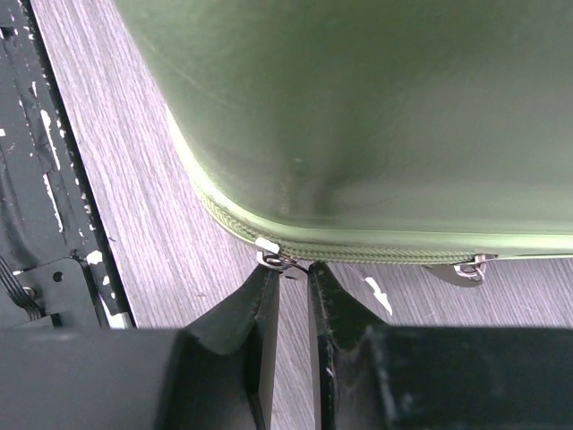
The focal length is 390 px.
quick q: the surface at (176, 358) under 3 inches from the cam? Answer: yep
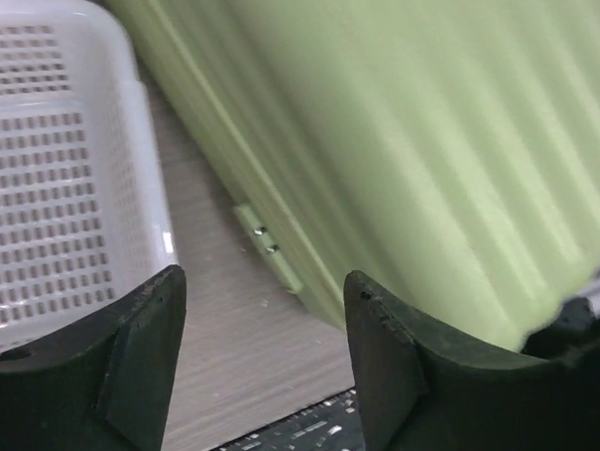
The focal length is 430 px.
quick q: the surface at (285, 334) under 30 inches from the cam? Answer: yep
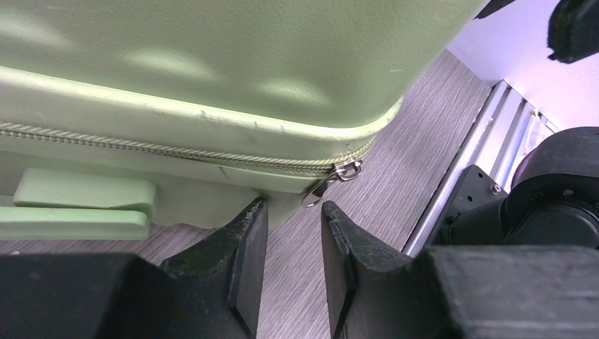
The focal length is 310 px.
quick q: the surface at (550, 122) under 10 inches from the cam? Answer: nope
